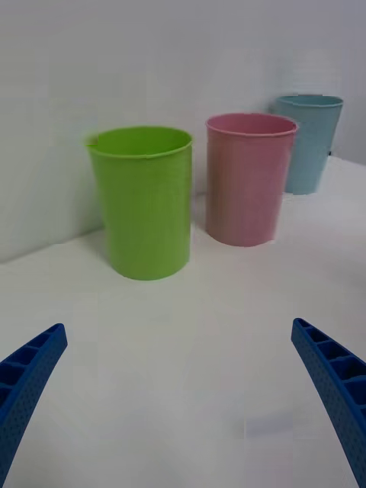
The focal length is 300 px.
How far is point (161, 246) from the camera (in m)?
0.487
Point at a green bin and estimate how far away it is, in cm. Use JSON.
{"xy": [144, 188], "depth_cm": 41.9}
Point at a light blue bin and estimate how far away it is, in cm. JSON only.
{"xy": [318, 120], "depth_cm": 68.9}
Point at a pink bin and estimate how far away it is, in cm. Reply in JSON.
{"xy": [247, 166], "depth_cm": 50.5}
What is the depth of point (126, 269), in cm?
51.9
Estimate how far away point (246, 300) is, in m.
0.472
